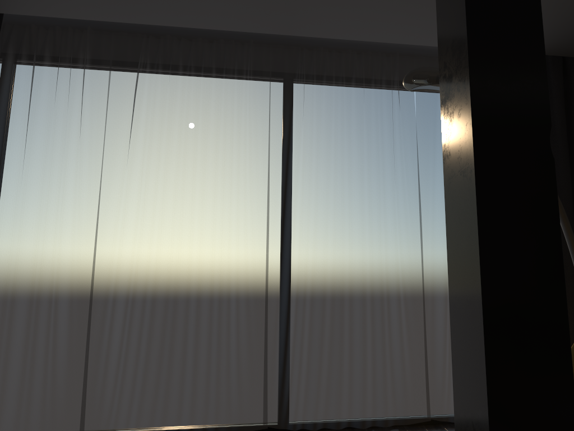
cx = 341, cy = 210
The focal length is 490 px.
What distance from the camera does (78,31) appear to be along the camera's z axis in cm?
341

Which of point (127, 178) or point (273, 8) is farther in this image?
point (127, 178)

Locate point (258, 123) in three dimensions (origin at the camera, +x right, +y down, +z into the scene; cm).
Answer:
(-59, -62, 352)

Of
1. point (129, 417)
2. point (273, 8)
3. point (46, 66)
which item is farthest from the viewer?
point (46, 66)

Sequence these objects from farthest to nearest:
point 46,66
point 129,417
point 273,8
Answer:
point 46,66, point 129,417, point 273,8

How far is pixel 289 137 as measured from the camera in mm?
3568

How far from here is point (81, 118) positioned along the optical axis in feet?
10.7

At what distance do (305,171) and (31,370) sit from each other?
2.11 m

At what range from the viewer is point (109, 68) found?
3.41 metres

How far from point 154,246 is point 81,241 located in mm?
450

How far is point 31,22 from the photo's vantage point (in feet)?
10.9

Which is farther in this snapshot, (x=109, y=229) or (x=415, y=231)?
(x=415, y=231)

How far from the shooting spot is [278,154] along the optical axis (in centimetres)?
348

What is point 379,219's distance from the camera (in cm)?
351

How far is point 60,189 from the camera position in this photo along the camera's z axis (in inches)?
127

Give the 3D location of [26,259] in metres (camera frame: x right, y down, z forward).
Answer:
(-1.97, 0.31, 3.09)

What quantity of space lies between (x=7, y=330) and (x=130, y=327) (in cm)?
71

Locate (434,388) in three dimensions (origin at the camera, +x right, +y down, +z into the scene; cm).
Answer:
(64, 122, 338)

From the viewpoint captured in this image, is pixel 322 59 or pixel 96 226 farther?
pixel 322 59

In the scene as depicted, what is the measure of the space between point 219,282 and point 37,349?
1.14 metres

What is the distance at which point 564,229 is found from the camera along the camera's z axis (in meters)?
2.57

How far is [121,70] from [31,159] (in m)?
0.83

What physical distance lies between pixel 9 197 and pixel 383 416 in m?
2.81
